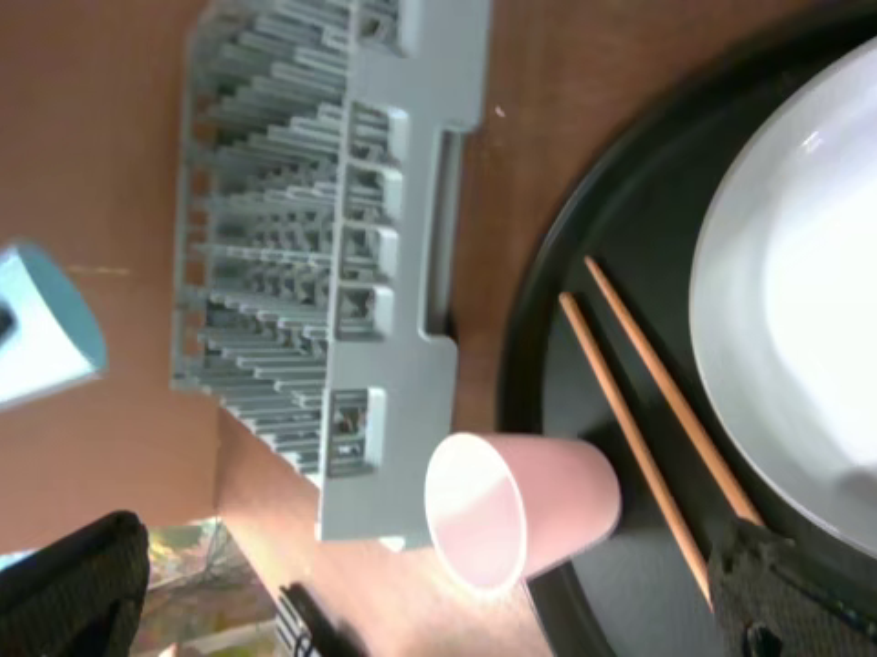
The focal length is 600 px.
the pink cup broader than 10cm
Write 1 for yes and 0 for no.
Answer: 0
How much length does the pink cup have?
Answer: Estimated 10.2cm.
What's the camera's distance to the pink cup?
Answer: It's about 26.8cm away.
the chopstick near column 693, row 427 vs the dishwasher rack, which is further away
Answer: Farther: the dishwasher rack
